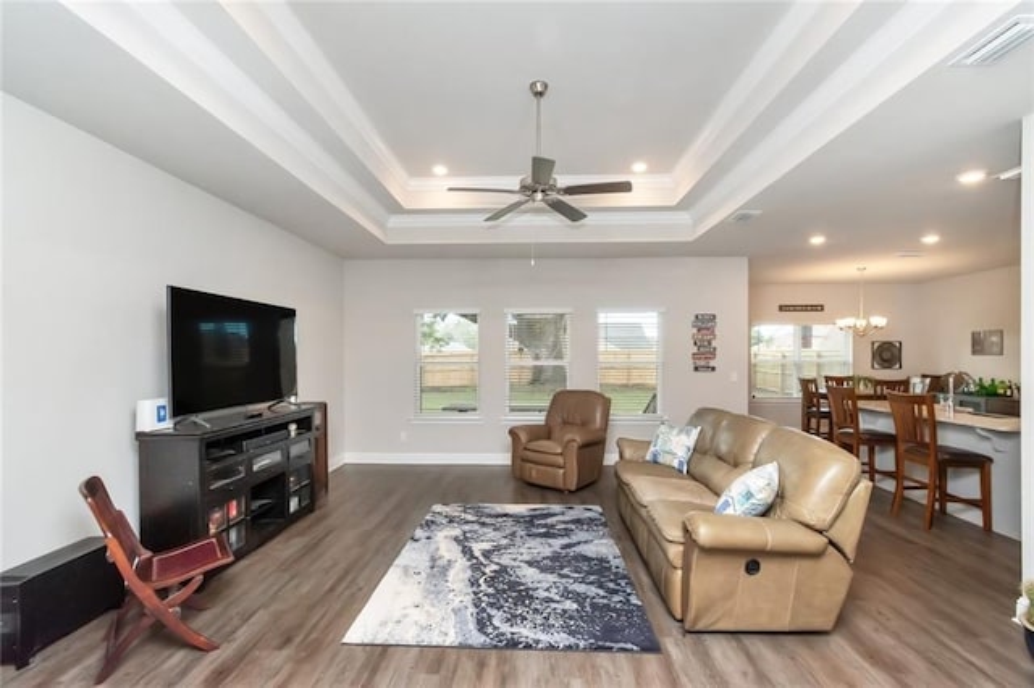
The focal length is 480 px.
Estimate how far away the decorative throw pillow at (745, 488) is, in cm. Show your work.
Edges: (720, 495), (777, 495)
True size ≈ 31.4 cm
Size in pixels = 777 - 720 = 57 px
Depth = focal length · true size / size in pixels = 480 · 31.4 / 57 = 264.4 cm
